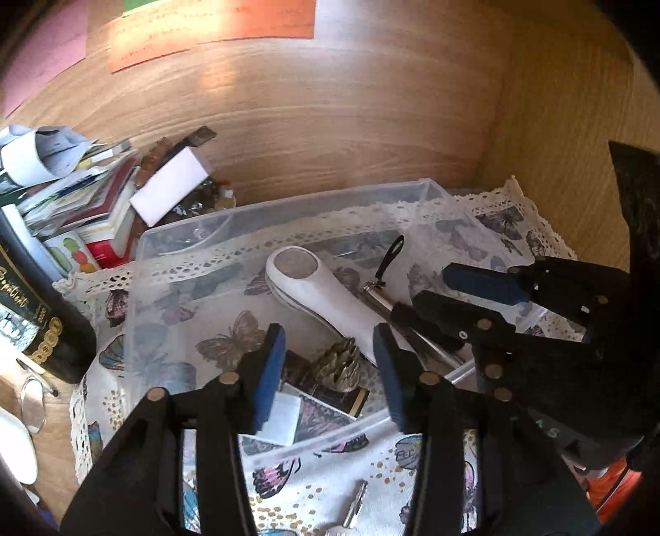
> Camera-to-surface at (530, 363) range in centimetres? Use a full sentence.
Relative to the camera, the surface at (530, 363) sits at a depth of 7.0 cm.
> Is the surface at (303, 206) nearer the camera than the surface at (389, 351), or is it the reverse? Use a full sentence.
Of the surface at (303, 206) and the surface at (389, 351), nearest the camera position is the surface at (389, 351).
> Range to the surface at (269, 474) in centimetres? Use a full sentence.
The distance between the lens and the surface at (269, 474) is 11.4 cm.
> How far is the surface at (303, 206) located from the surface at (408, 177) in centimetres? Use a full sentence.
The straight-line distance between the surface at (303, 206) and the surface at (408, 177) is 22.0 cm.
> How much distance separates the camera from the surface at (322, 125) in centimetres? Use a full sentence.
In this image, the depth of the surface at (322, 125) is roughly 25.6 cm.
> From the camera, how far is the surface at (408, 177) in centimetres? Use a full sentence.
The camera is separated from the surface at (408, 177) by 35.2 cm.
